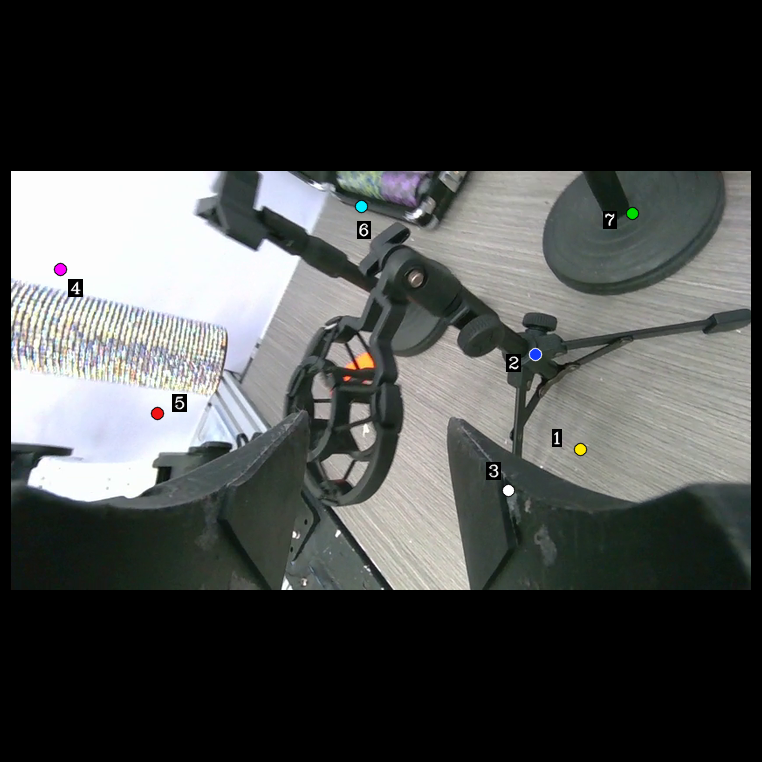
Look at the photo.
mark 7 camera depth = 10 in
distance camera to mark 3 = 3 in
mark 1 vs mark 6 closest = mark 1
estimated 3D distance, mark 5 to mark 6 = 20 in
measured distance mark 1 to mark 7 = 7 in
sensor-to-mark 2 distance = 9 in
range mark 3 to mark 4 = 26 in
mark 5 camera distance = 27 in
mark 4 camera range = 20 in
